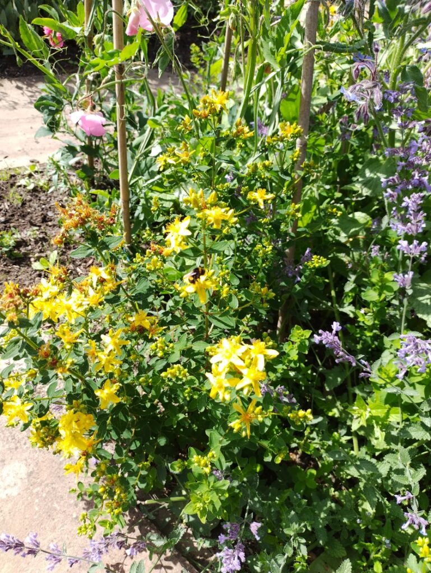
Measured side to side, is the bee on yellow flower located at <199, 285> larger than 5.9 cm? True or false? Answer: False.
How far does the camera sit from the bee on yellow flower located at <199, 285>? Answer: 58.9 cm or so.
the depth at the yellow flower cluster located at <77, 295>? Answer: Somewhere near 61.8 cm.
